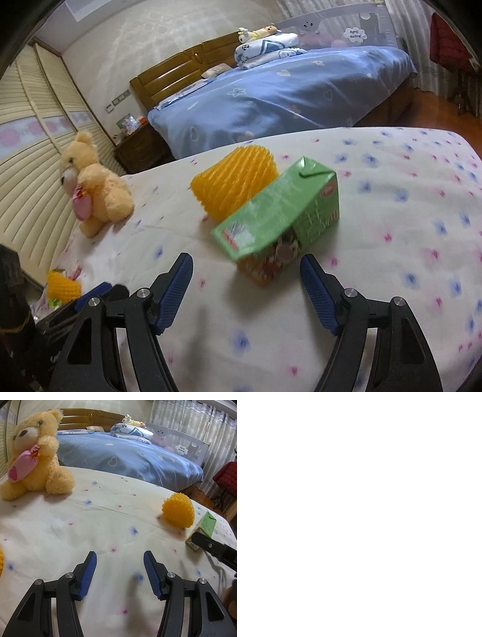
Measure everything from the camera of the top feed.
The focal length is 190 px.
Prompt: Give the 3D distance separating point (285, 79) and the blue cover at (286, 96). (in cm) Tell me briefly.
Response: Approximately 7.3 cm.

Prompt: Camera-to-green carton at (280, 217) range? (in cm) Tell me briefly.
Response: It's 10.8 cm away.

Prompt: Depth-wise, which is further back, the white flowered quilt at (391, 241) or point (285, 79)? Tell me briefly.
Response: That's point (285, 79).

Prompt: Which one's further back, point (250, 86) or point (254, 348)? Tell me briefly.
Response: Point (250, 86) is the more distant one.

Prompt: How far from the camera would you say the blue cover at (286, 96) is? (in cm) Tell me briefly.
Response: 37.3 cm.

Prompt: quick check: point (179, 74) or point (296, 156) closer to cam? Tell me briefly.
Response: Point (296, 156) is closest.

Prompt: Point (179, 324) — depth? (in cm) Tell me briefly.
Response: Roughly 12.6 cm.

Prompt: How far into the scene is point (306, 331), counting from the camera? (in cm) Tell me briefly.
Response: 9.2 cm or so.

